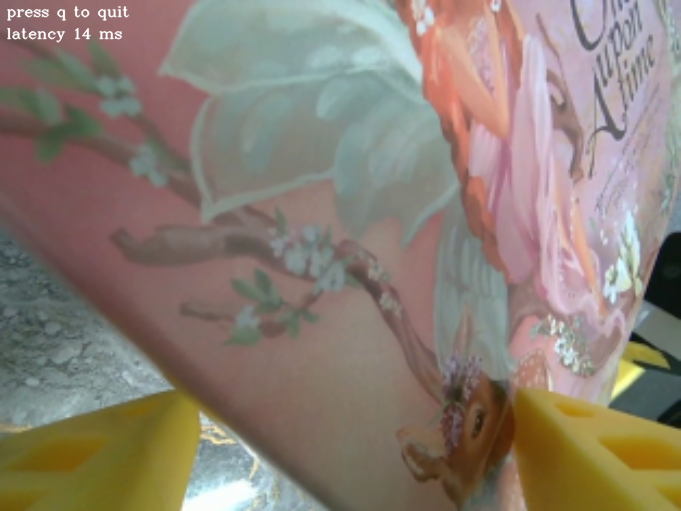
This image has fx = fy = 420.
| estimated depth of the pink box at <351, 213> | 6 centimetres |
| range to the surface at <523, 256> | 9 centimetres |
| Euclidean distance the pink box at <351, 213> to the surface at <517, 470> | 7 centimetres |
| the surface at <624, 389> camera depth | 17 centimetres |
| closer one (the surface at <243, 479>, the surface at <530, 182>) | The surface at <530, 182> |
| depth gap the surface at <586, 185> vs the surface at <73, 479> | 5 centimetres |
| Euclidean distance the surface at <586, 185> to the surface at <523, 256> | 4 centimetres |
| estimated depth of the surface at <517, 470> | 9 centimetres |
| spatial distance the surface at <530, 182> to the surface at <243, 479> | 13 centimetres |
